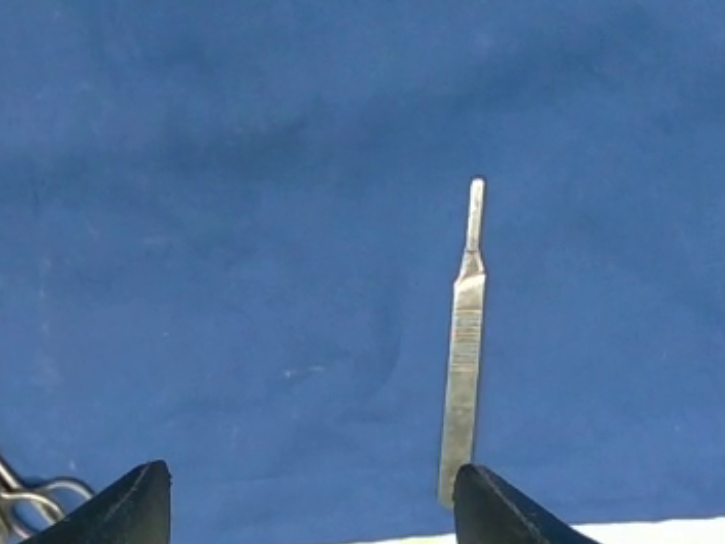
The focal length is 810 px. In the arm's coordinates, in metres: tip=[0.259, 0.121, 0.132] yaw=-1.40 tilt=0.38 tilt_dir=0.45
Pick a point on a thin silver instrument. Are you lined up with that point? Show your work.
Thin silver instrument: at (469, 290)
Spot straight below the gripper: (356, 261)
Gap right in the picture ~ 0.036 m
Gap up in the picture ~ -0.009 m
Picture right, in the arm's axes = (cos(yaw), sin(yaw)) = (cos(-1.40), sin(-1.40)) = (0.170, -0.985)
Picture up, in the arm's axes = (-sin(yaw), cos(yaw)) = (0.985, 0.170)
Move = gap right * picture right + gap up * picture up = 0.036 * (0.170, -0.985) + (-0.009) * (0.985, 0.170) = (-0.003, -0.037) m
Goal = tip + move = (0.259, 0.121) + (-0.003, -0.037) = (0.256, 0.084) m
Distance to move = sqrt((-0.003)**2 + (-0.037)**2) = 0.037 m
Lined up (within 0.02 m)? 0.037 >= 0.02, so no
